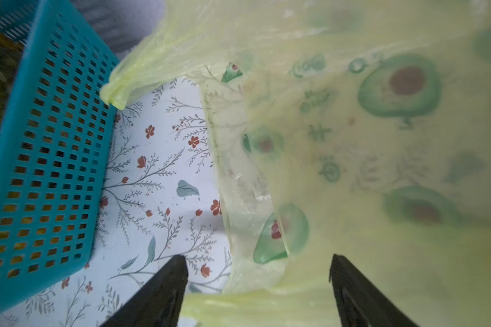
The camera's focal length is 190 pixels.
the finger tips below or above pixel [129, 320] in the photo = above
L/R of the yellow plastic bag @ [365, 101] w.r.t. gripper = right
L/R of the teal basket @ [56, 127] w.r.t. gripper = left
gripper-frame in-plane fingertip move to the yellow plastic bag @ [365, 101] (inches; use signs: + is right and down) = (4.0, -2.2)
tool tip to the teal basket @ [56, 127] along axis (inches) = 4.9
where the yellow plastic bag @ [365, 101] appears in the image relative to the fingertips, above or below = above
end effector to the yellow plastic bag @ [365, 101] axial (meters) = 0.123
